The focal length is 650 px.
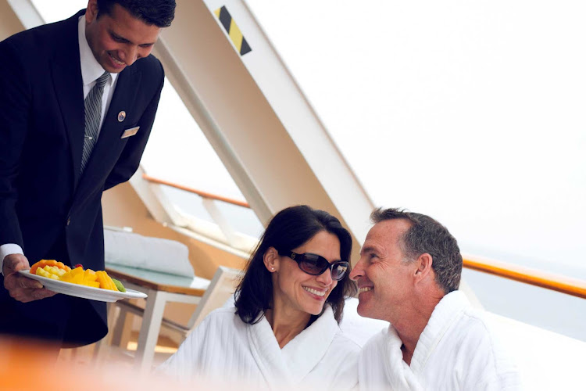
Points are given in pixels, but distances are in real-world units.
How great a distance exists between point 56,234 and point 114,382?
1443 mm

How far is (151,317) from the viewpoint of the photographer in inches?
120

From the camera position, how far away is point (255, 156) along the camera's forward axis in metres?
3.14

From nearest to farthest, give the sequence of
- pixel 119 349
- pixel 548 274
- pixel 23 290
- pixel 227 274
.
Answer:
pixel 23 290 < pixel 548 274 < pixel 227 274 < pixel 119 349

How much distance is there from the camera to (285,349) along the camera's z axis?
6.05 ft

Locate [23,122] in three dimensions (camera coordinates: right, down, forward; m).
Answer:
(-0.65, -0.18, 1.58)

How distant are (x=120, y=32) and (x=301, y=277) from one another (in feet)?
2.77

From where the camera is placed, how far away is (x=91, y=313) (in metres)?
1.75

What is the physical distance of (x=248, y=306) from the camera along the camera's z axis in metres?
1.95

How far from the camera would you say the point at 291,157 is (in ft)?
9.59

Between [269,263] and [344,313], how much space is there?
0.28 metres

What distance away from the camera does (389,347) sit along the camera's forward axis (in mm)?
1631

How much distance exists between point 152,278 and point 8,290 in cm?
177

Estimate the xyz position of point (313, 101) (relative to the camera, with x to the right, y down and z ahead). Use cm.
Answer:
(9, -41, 283)

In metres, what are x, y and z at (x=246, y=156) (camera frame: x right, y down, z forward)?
(-0.23, -0.19, 3.18)

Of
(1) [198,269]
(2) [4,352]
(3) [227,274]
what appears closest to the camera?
(2) [4,352]

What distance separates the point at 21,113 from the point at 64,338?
63cm

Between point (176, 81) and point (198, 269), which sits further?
point (198, 269)

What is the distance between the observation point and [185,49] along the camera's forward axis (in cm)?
320

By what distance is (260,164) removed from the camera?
3.13m

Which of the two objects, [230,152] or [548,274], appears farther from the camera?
[230,152]

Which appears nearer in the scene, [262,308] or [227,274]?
[262,308]

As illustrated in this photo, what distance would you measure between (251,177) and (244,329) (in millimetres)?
1363
